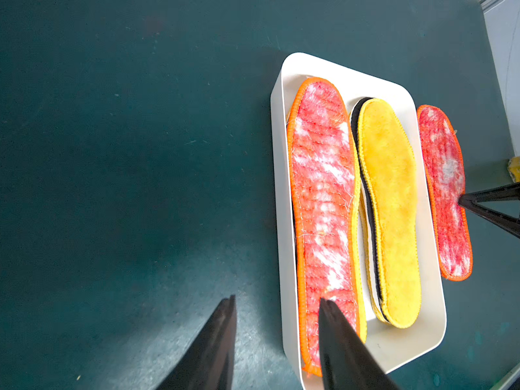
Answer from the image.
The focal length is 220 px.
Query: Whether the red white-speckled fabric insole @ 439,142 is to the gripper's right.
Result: yes
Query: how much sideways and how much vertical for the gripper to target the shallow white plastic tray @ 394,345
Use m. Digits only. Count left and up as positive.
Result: -0.115, -0.142
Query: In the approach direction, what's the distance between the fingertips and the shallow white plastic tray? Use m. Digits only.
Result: 0.066
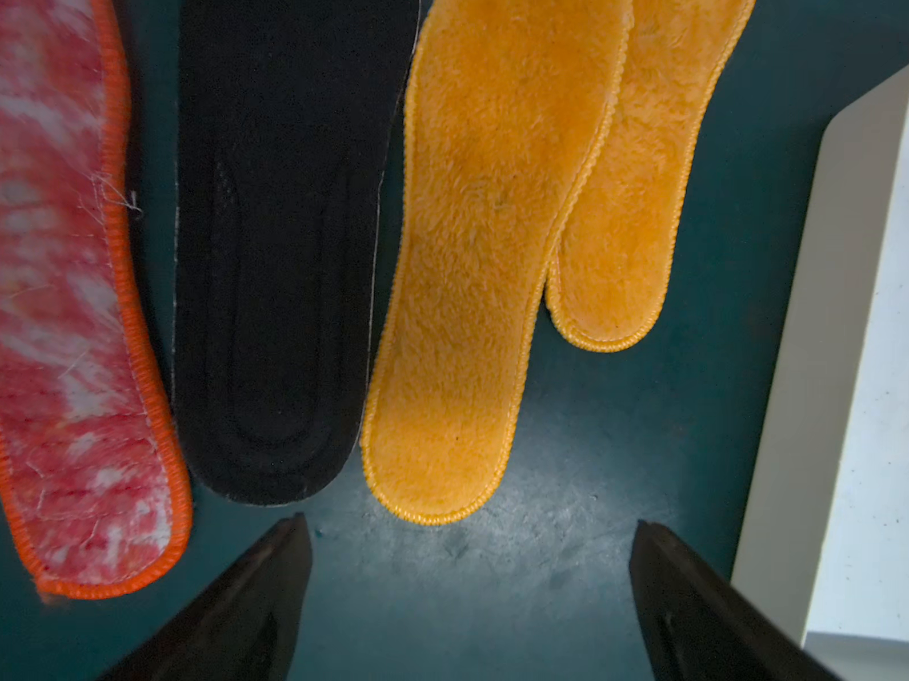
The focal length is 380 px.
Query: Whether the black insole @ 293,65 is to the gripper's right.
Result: no
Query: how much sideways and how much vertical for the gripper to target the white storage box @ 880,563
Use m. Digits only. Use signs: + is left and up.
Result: -0.207, -0.099
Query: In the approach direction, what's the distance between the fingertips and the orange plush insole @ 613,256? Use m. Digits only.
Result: 0.092
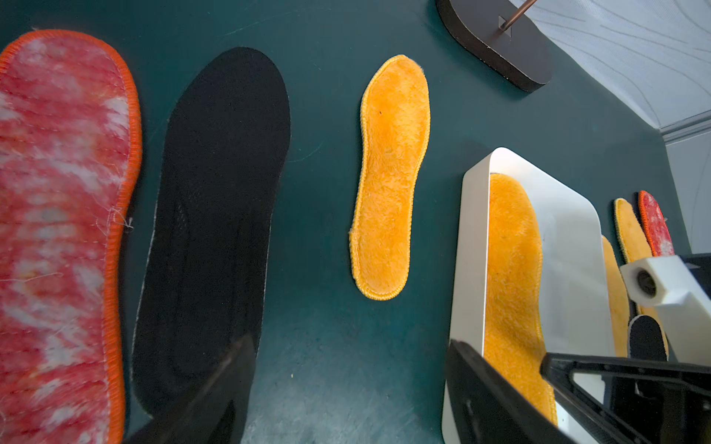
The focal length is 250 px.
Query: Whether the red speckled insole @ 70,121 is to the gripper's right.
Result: no
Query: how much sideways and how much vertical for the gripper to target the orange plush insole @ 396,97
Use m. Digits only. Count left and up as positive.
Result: -0.044, 0.074
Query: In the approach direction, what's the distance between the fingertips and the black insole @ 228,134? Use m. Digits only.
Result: 0.122
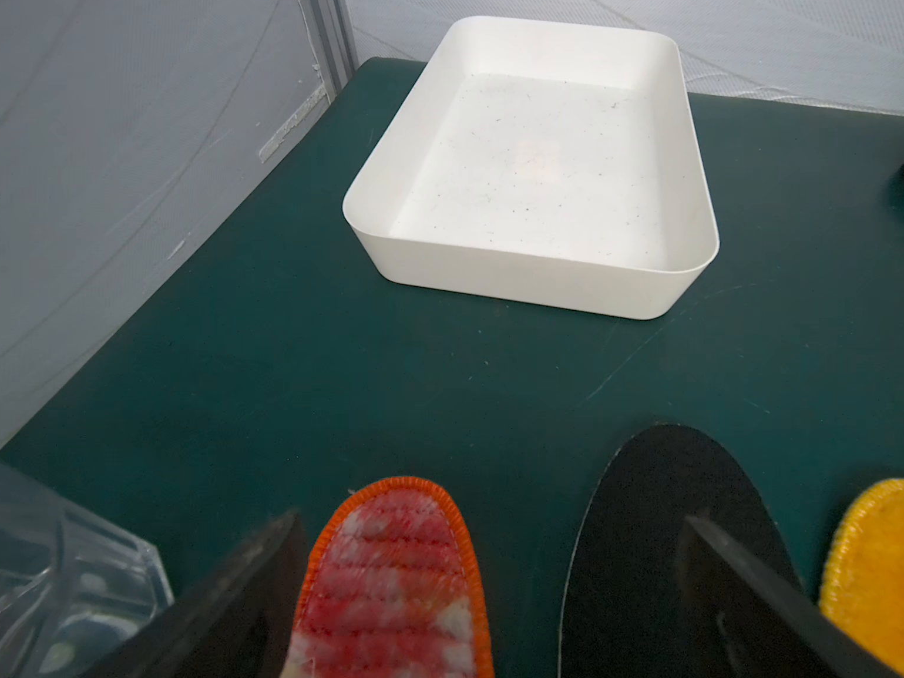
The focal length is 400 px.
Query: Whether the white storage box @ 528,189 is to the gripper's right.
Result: yes
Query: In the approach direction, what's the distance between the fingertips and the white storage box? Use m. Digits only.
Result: 0.221
